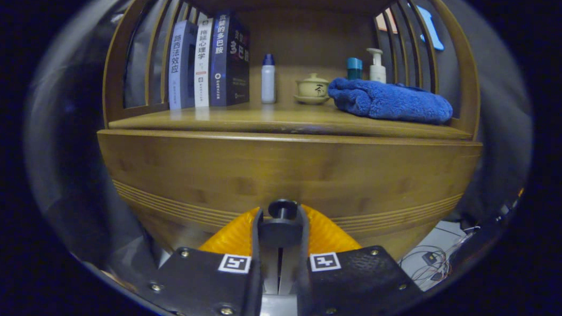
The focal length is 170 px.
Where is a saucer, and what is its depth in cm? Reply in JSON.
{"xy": [305, 99], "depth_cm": 38.0}
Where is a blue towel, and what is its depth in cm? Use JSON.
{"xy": [374, 99], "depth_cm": 17.9}
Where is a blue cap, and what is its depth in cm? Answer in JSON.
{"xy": [355, 63], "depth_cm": 36.0}
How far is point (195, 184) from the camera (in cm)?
14.8
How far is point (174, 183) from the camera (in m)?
0.151
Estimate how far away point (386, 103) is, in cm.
17.4
